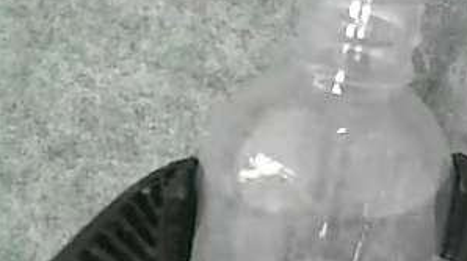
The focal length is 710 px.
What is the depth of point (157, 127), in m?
0.16
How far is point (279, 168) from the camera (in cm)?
13.3
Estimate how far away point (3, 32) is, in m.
0.16
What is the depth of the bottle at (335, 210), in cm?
13.2
